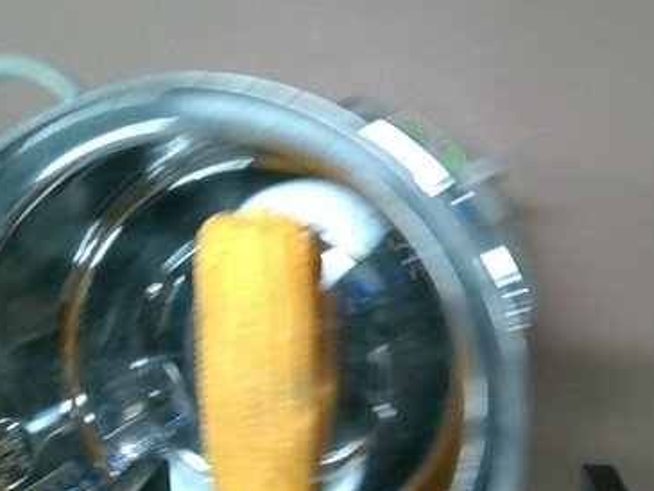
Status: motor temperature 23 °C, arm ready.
<question>Tell me if the point at <232, 400> is farther away than the point at <106, 416>. Write 1 for yes and 0 for no.</question>
<answer>0</answer>
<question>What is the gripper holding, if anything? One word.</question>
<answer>Nothing</answer>
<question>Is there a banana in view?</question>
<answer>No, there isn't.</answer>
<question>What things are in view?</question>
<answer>A shiny metal bowl or pot, yellow corn, a brownish surface</answer>
<question>The corn at <262, 396> closer than 10 cm to the lens? Write 1 for yes and 0 for no.</question>
<answer>0</answer>
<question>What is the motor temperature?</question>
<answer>The motor temperature is 23 °C.</answer>
<question>Can you tell me which is farther away, the point at <45, 76> or the pot at <486, 334>?</question>
<answer>the point at <45, 76></answer>
